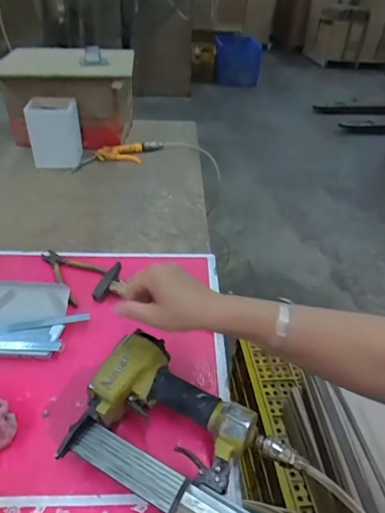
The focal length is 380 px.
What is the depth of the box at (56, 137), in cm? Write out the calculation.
Opposite edges: (53, 96), (53, 169)
True size ≈ 18.7 cm
Apparent size = 169 − 96 = 73 px
Distance = focal length × true size / apparent size = 380 × 18.7 / 73 = 97.3 cm
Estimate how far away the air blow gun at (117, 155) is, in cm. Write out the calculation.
Opposite edges: (72, 171), (163, 144)
True size ≈ 25.7 cm
Apparent size = √((163 − 72)² + (171 − 144)²) = 95 px
Distance = focal length × true size / apparent size = 380 × 25.7 / 95 = 102.8 cm
